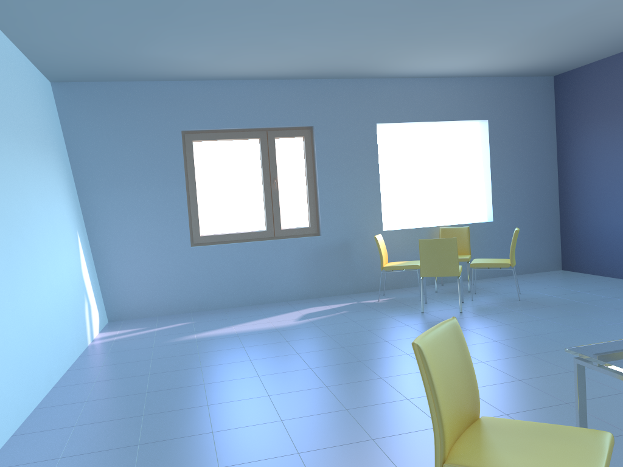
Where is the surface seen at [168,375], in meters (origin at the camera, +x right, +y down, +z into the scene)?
(-0.98, 0.97, 3.69)

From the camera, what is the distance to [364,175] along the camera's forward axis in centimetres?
632

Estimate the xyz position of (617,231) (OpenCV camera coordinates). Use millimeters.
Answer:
(3462, -17, 6110)

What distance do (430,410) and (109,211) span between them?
4858 millimetres

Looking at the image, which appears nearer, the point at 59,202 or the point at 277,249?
the point at 59,202

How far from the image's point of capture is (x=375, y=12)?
406 cm

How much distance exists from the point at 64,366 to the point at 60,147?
230cm

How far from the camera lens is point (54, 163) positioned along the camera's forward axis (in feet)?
15.5

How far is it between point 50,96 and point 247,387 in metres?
3.69

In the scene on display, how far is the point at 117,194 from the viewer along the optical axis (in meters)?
5.65

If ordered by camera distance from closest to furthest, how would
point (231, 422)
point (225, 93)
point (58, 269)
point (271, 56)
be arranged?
point (231, 422) < point (58, 269) < point (271, 56) < point (225, 93)

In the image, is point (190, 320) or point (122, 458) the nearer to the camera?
point (122, 458)

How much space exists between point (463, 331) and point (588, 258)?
10.4 feet

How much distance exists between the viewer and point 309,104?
613cm

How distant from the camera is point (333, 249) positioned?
626 centimetres

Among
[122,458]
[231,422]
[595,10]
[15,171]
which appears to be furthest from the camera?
[595,10]

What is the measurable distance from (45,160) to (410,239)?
4.02 metres

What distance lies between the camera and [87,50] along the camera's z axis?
4499mm

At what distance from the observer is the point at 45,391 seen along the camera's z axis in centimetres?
345

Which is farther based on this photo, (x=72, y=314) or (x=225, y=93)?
(x=225, y=93)

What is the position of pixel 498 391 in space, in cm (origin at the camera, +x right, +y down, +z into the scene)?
(103, 87, 298)

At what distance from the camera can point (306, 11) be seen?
393cm

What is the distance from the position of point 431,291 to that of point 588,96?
9.76 feet
